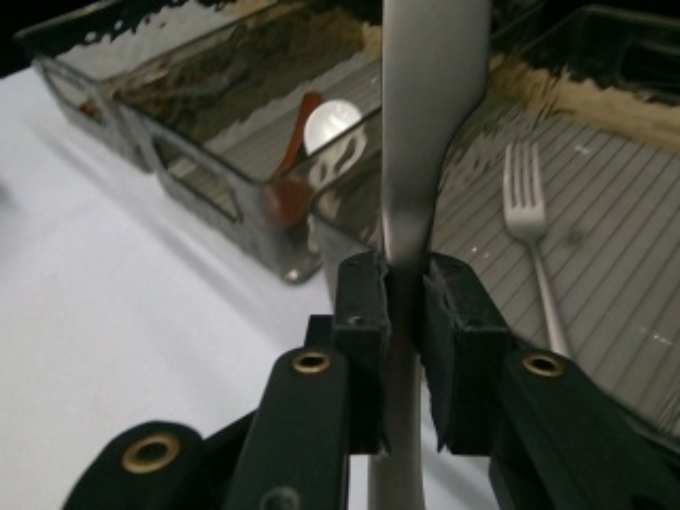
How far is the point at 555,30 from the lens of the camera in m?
0.29

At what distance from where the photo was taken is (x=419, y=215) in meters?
0.09

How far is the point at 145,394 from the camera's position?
232 mm

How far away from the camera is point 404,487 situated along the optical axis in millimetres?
99

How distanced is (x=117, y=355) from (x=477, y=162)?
0.789 ft

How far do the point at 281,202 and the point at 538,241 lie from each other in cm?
14.9

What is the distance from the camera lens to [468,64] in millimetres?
84

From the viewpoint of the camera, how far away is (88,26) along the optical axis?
1.370 ft

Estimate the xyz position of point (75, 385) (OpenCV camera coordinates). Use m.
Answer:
(-0.136, 0.067, 0.241)

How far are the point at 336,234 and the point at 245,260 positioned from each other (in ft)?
0.38

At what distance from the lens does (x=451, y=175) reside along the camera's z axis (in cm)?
27.8

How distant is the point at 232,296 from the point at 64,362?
95 millimetres

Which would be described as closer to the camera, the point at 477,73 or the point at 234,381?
the point at 477,73

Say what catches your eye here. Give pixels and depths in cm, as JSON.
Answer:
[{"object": "silver fork", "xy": [525, 213], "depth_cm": 27.6}]

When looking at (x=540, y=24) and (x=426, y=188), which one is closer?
(x=426, y=188)

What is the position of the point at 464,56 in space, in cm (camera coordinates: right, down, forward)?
(2.3, -3.7, 8.4)

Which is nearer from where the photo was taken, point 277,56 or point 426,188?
point 426,188

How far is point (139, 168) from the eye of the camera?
366 mm
